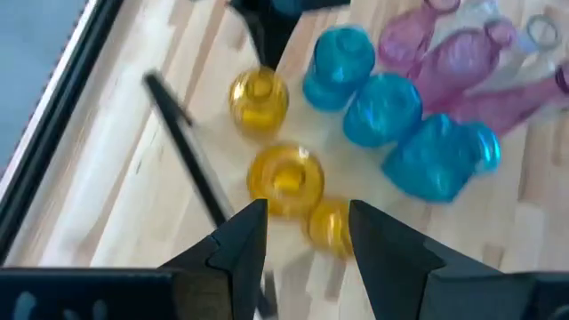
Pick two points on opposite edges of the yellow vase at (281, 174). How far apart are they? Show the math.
Actual size: about 7.2 cm
Opposite edges: (259, 153), (314, 207)
Size in the image = sqrt((314 - 259)^2 + (207 - 153)^2) = 77 px
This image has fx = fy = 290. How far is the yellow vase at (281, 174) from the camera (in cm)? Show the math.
Depth = focal length * actual size / size in the image = 290 * 7.2 / 77 = 27.1 cm
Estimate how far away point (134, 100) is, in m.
0.39
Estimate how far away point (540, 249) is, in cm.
40.6
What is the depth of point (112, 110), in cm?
38.1
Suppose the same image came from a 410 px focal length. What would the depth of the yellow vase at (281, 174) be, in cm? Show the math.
Depth = focal length * actual size / size in the image = 410 * 7.2 / 77 = 38.3 cm
